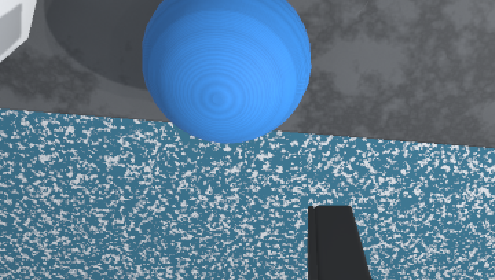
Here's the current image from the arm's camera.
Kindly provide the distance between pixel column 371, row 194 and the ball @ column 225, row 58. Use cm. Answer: 113.3 cm
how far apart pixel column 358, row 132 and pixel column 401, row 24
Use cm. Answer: 6.0 cm
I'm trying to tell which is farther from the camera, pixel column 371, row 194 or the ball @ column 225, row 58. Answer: Pixel column 371, row 194
